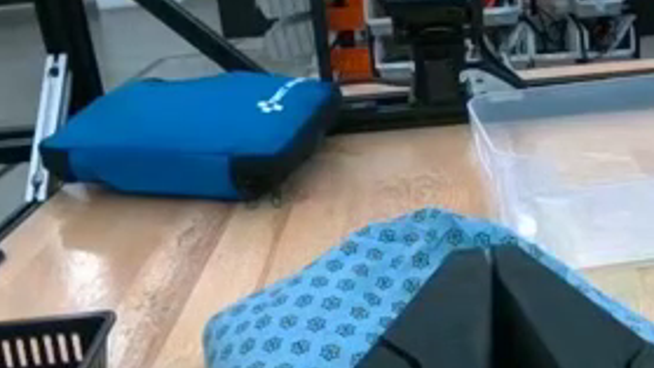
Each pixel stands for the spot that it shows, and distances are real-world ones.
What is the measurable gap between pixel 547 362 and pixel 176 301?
438mm

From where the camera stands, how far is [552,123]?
0.656 metres

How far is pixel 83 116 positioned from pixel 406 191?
30.2 centimetres

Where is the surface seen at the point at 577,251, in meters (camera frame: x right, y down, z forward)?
(0.154, 0.042, 0.453)

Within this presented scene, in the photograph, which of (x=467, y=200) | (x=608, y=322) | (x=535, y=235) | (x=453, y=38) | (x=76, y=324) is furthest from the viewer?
(x=453, y=38)

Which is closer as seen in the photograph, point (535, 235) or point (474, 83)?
point (535, 235)

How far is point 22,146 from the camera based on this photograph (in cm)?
79.7

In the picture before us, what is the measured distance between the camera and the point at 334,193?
2.028 feet

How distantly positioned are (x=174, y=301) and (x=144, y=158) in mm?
180

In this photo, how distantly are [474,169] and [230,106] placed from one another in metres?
0.215

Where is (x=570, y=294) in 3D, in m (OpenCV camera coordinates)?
(0.028, 0.013, 0.085)

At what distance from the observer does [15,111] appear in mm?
4042

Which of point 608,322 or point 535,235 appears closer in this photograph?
point 608,322

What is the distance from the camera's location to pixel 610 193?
43.0cm

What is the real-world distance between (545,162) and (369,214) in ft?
0.532

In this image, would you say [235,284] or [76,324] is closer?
[76,324]

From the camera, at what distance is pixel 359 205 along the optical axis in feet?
1.923

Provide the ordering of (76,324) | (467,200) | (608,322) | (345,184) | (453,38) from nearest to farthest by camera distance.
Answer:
(608,322) → (76,324) → (467,200) → (345,184) → (453,38)

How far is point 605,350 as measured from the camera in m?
0.070

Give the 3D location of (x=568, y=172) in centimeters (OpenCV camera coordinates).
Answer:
(19.7, -0.9, 59.8)

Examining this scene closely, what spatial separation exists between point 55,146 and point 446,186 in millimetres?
331

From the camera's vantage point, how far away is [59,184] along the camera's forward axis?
2.332 feet

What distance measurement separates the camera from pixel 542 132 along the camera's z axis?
655 millimetres
